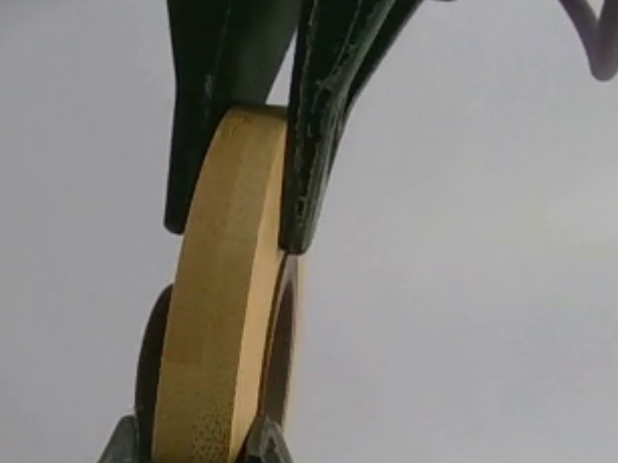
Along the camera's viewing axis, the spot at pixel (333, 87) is fifteen centimetres out.
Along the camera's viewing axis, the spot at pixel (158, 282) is sixty-six centimetres out.
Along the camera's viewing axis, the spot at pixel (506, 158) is sixty-nine centimetres out.
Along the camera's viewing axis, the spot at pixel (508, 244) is sixty-eight centimetres out.
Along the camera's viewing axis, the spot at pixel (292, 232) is sixteen centimetres out.
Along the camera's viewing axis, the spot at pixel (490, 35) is seventy centimetres out.
